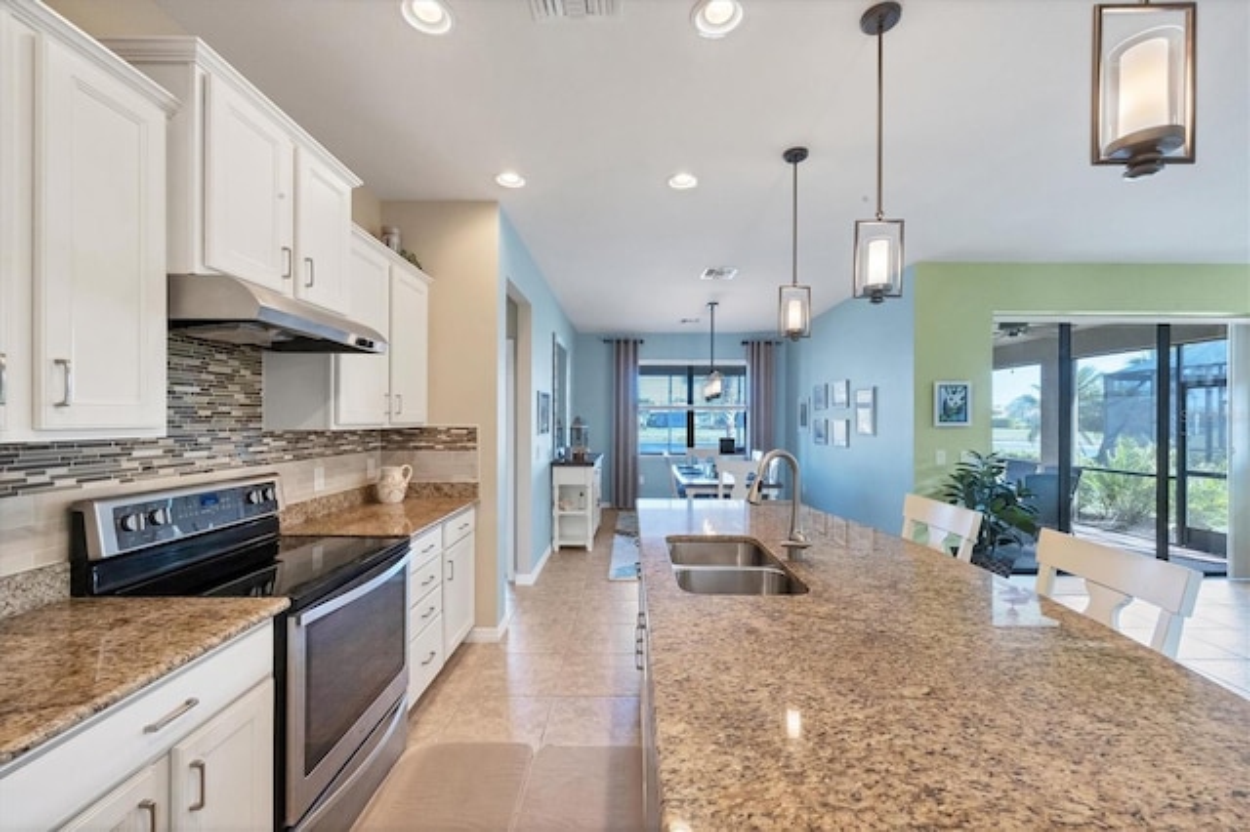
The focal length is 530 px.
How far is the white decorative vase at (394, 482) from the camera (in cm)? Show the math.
Opposite edges: (394, 465), (394, 504)
Physical span ≈ 22.0 cm
Span in the image = 504 − 465 = 39 px
Depth = focal length × physical span ÷ span in the image = 530 × 22.0 ÷ 39 = 299.0 cm
